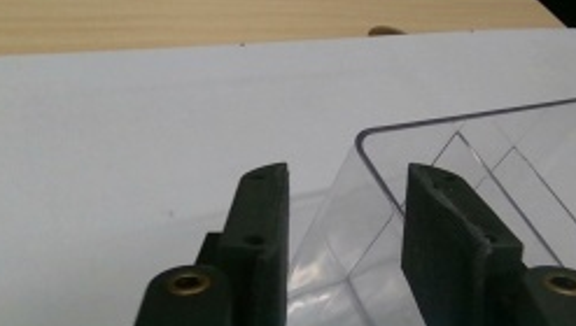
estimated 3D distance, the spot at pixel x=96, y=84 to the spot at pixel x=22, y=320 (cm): 13
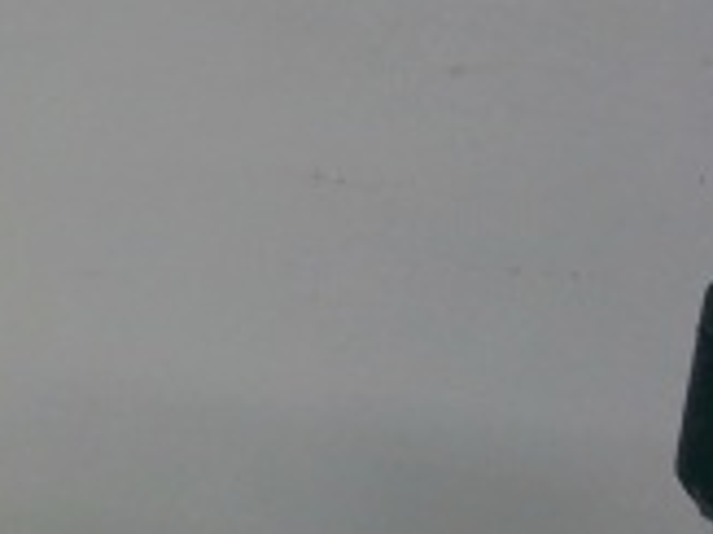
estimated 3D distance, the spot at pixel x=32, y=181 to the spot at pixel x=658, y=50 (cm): 16
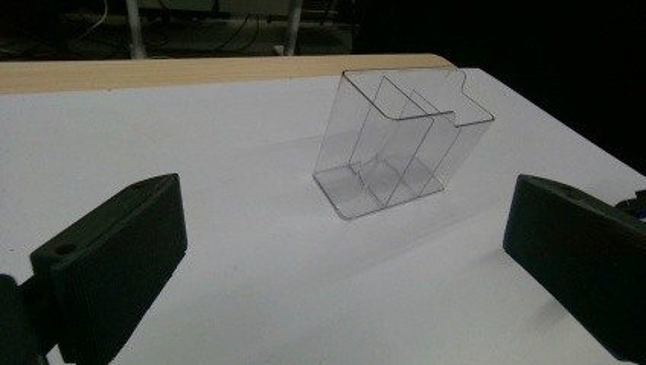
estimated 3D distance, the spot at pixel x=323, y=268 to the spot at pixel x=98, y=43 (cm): 184
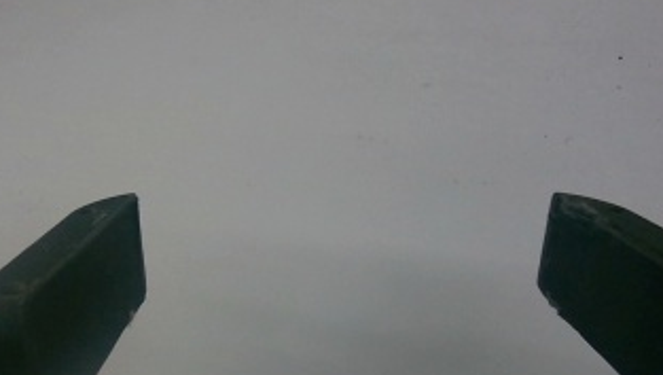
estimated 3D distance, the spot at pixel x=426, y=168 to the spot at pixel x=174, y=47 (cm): 19
